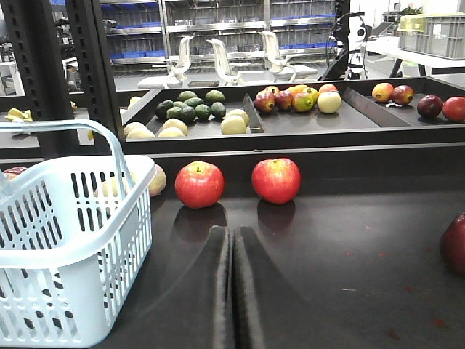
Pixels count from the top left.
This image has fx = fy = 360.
The red apple at column 199, row 183 has a width of 96mm.
Comparing how far the handle at column 91, row 125 and the red apple at column 199, row 183 are from the camera, the nearer is the handle.
